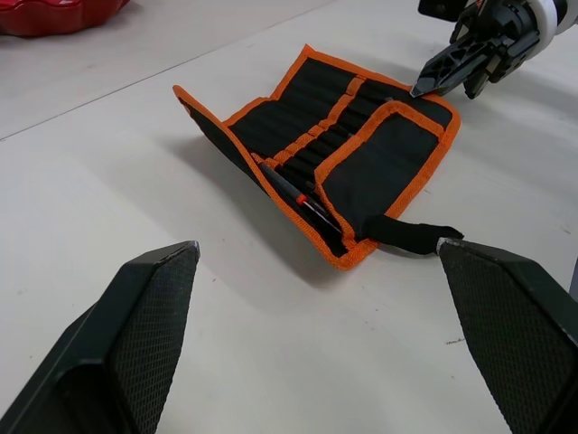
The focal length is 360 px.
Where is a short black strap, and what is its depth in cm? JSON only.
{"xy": [416, 239], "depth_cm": 21.8}
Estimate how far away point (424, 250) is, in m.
0.21
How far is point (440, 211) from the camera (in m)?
0.24
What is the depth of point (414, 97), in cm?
29.4
